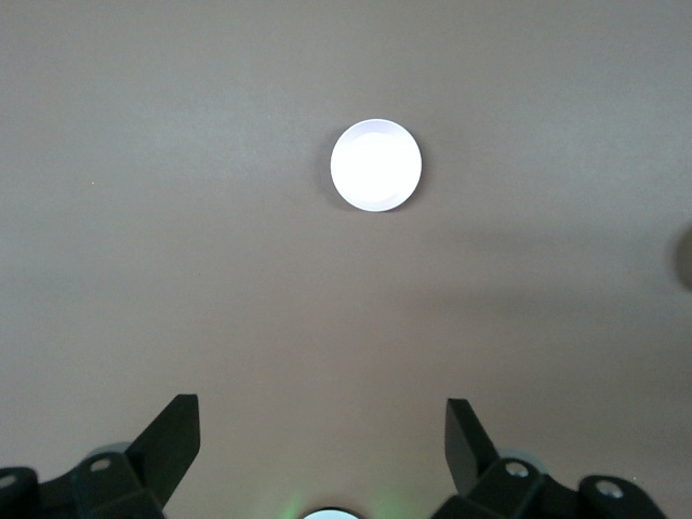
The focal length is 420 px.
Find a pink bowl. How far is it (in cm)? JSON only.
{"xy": [375, 165], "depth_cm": 59.3}
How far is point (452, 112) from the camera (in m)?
0.58
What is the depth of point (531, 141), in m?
0.58
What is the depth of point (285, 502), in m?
0.71
